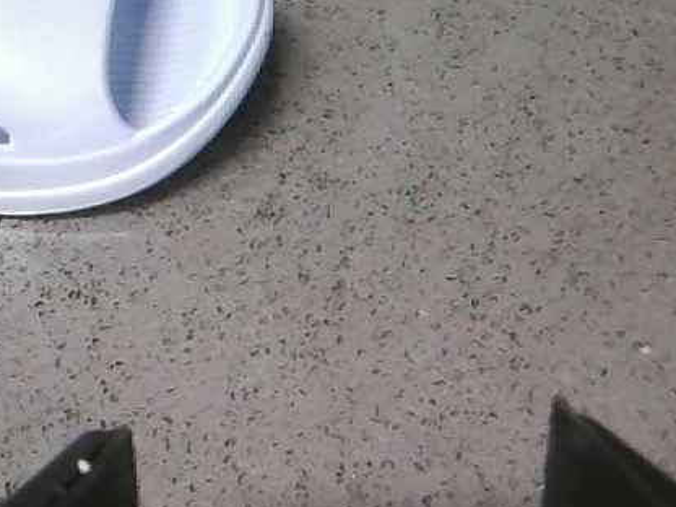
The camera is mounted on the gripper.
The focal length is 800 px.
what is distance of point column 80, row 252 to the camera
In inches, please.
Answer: Approx. 9.8 inches
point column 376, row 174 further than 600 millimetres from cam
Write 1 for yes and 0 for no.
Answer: 0
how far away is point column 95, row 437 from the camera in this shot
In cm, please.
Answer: Approx. 10.8 centimetres
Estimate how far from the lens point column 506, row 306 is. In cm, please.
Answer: Approx. 24.1 centimetres
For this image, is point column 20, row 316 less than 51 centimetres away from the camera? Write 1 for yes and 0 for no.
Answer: 1
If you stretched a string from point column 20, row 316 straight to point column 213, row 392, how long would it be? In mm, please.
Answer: Approx. 64 millimetres
